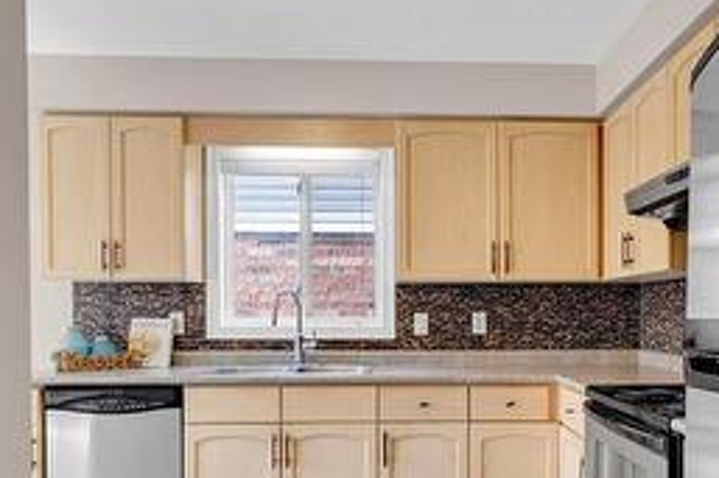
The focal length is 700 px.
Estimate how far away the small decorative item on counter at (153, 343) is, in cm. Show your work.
Opposite edges: (150, 318), (150, 369)
Actual size ~ 26.0 cm
Size in the image = 369 - 318 = 51 px
Depth = focal length * actual size / size in the image = 700 * 26.0 / 51 = 356.9 cm
